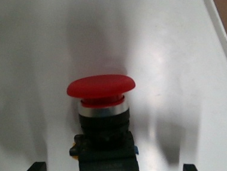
My camera shows the button located at (103,144); should I move up or down in this frame to point straight at it? Tell me briefly. Answer: It has to go up to point at the button located at (103,144).
Which direction and how far sideways to align the fingertips with the button located at (103,144), in inches? Tell me briefly. Answer: About 0.2 inches to the left.
Could you estimate how far the button located at (103,144) is from the camera, in inches? Tell me briefly. Answer: 5.1 inches.
